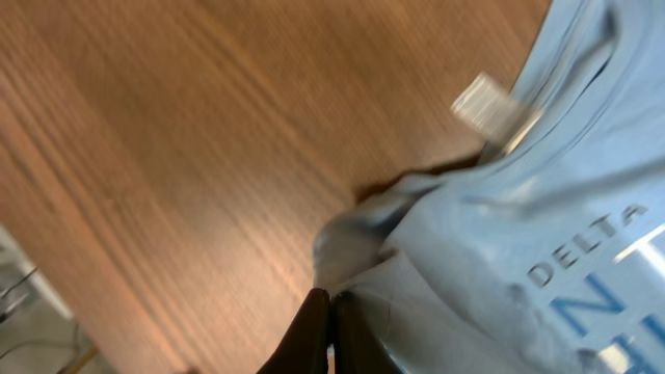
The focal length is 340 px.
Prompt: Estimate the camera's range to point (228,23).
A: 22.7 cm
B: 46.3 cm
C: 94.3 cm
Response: A

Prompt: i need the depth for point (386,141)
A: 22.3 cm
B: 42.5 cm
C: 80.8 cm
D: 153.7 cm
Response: A

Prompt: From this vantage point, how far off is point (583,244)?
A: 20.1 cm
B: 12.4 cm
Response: A

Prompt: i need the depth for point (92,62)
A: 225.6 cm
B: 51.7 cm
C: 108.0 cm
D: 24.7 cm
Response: D

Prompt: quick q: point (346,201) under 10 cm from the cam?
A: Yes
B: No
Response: B

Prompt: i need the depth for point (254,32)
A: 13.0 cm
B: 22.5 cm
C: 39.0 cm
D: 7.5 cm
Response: B

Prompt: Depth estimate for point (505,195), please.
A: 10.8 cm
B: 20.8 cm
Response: B

